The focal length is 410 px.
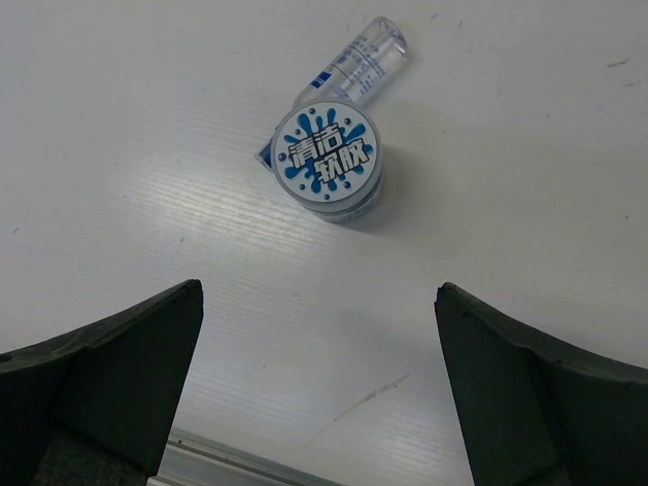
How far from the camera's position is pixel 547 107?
10.91 inches

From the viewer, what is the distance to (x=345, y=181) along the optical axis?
0.225 m

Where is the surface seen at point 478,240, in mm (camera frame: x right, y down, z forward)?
(108, -2, 278)

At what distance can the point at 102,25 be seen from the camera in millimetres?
337

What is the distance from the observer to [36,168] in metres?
0.337

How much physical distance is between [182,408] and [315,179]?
204 mm

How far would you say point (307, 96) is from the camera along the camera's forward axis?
0.276 m

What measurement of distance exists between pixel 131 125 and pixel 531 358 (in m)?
0.337

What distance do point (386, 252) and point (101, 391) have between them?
0.222m

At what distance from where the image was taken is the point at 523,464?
80mm

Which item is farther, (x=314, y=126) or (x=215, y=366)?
(x=215, y=366)

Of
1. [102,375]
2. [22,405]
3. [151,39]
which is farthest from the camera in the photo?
[151,39]

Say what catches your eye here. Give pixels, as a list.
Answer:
- clear-blue tube [359, 63]

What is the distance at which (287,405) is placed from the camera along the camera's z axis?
0.957 feet

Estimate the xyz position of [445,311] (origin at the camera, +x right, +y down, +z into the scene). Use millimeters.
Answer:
(41, 23, 136)

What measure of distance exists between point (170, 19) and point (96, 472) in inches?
13.48

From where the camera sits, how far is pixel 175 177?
31.7 centimetres

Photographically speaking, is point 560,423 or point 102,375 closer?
point 560,423
